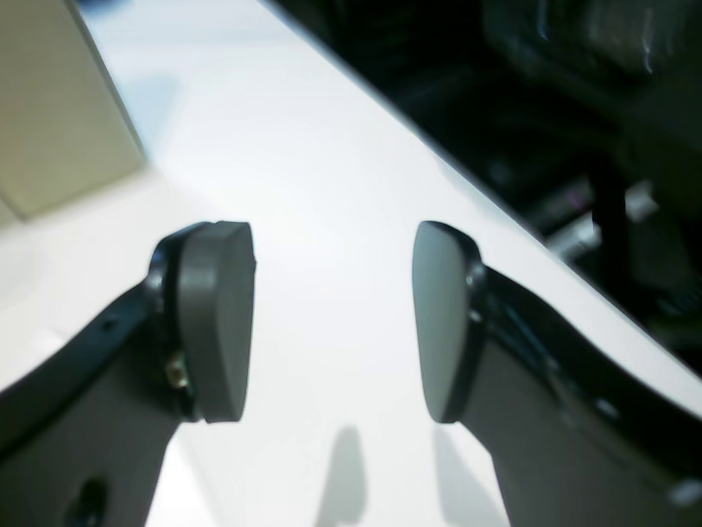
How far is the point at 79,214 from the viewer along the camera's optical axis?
14.50 inches

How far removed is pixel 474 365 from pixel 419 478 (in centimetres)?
18.5

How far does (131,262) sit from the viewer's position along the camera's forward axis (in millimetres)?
338

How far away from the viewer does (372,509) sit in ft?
0.772

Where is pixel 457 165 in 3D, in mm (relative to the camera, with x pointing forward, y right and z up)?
(379, 85, 78)

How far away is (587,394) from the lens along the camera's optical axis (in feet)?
0.198

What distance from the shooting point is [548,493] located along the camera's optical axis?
0.222 feet

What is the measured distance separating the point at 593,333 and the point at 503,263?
70 mm

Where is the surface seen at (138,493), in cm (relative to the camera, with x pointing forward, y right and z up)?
(7.9, -3.6, -3.9)

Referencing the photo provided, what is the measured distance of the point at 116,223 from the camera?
1.184 ft

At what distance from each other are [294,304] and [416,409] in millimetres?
104

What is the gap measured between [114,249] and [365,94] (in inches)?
9.97

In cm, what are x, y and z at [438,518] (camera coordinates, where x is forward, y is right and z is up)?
(23.1, 4.4, -12.8)

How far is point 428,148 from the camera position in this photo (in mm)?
394

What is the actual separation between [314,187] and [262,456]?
20.4cm

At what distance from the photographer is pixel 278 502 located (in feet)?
0.787

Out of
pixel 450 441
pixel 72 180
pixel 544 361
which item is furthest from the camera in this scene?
pixel 72 180

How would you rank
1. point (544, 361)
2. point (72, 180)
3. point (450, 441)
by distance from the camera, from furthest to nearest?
point (72, 180) → point (450, 441) → point (544, 361)

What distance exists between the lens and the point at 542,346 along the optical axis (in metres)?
0.070

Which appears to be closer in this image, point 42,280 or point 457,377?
point 457,377

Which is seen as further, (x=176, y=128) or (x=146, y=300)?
(x=176, y=128)

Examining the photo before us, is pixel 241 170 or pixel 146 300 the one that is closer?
pixel 146 300
